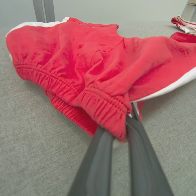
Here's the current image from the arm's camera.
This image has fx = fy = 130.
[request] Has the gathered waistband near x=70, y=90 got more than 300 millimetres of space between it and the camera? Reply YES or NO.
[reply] NO
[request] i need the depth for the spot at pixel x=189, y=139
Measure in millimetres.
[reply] 164 millimetres
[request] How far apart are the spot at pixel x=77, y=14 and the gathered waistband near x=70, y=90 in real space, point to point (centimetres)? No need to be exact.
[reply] 64 centimetres
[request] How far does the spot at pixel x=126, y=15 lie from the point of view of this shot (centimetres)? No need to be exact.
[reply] 74 centimetres
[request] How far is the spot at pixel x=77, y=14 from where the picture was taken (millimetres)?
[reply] 637 millimetres
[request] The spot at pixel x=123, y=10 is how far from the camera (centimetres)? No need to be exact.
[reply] 72 centimetres
